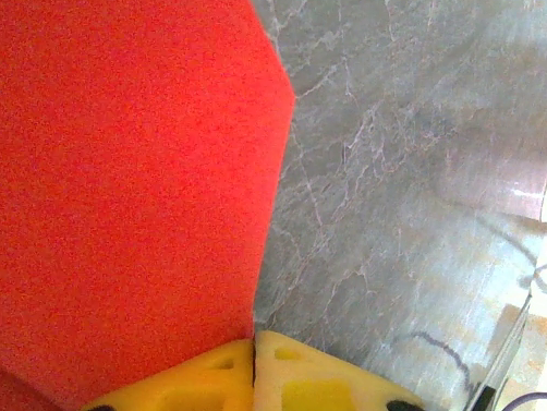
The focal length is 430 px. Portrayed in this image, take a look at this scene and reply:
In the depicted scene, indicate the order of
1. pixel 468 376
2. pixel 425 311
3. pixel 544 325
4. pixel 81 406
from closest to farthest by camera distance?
1. pixel 81 406
2. pixel 425 311
3. pixel 468 376
4. pixel 544 325

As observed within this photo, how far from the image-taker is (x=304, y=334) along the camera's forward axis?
116mm

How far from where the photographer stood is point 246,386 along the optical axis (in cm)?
6.8

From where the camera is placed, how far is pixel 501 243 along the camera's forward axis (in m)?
0.328

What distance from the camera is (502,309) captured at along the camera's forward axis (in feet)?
1.408

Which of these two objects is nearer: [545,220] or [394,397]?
[394,397]

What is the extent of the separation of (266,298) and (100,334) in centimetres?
4.4

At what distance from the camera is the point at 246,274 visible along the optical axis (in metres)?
0.086

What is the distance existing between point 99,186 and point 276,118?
1.53 inches

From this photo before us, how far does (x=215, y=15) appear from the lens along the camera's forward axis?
6.5 centimetres

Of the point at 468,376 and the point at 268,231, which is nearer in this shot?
the point at 268,231

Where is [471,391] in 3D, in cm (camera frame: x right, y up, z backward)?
(18.2, -17.1, -40.6)

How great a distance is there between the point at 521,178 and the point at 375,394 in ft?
1.008

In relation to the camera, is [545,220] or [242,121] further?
[545,220]

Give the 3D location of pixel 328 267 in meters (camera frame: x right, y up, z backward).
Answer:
(0.015, -0.017, -0.117)

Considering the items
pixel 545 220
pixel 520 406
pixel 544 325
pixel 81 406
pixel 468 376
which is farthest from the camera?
pixel 544 325

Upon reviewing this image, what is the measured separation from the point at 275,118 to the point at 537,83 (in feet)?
0.884

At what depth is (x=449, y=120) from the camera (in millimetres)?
165

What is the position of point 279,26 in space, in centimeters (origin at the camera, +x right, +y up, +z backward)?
(0.1, 3.3, -7.8)

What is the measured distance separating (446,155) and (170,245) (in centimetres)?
13.6

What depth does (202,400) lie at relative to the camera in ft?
0.223

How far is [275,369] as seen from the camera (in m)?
0.074

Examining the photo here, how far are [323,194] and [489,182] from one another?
0.580ft
